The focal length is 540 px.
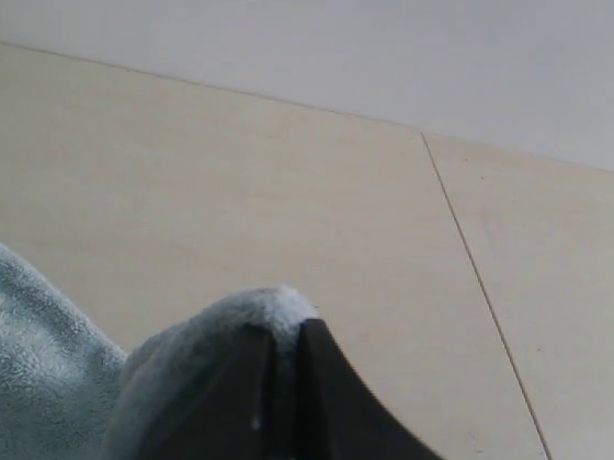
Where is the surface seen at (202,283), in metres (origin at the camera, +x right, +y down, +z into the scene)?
(-0.087, 0.044, 0.449)

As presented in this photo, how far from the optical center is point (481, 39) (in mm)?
615

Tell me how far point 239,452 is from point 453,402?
420mm

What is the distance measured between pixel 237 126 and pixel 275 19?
0.121m

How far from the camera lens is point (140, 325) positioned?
0.406 metres

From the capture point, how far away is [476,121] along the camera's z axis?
705mm

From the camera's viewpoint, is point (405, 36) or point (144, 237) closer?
point (144, 237)

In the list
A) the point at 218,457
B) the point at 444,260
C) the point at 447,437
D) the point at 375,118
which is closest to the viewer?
the point at 218,457

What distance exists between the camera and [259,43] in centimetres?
58.8

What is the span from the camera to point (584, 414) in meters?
0.491

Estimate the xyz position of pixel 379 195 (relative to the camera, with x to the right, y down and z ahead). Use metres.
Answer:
(0.080, -0.038, 0.596)

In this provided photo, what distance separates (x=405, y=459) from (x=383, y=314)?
1.393 feet

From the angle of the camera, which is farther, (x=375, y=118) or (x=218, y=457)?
(x=375, y=118)

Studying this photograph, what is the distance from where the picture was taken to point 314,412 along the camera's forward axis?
0.084 metres

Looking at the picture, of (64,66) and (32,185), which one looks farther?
(64,66)

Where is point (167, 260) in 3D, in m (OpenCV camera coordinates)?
(-0.118, 0.025, 0.452)

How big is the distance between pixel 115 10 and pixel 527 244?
1.673 feet

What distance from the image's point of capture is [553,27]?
0.611 meters

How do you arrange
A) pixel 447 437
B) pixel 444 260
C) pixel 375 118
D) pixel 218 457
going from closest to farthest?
pixel 218 457 → pixel 447 437 → pixel 444 260 → pixel 375 118

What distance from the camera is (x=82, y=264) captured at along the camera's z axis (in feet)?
1.387

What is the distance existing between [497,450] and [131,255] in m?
0.330

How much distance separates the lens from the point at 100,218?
45.7 centimetres

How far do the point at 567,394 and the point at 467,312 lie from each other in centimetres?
10.7
